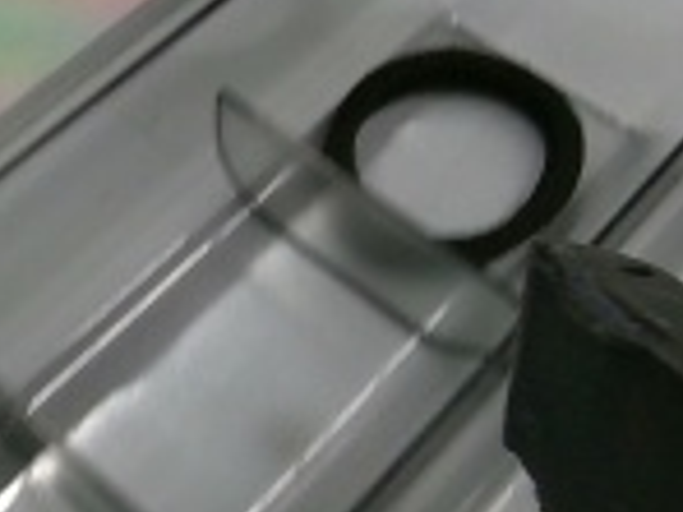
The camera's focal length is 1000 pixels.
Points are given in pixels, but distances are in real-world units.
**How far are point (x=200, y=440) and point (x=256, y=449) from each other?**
I get 0.3 in.

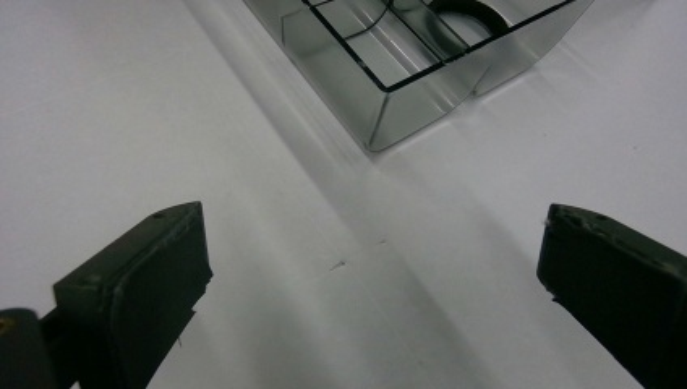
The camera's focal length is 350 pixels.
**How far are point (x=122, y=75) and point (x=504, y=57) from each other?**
I get 6.4 in.

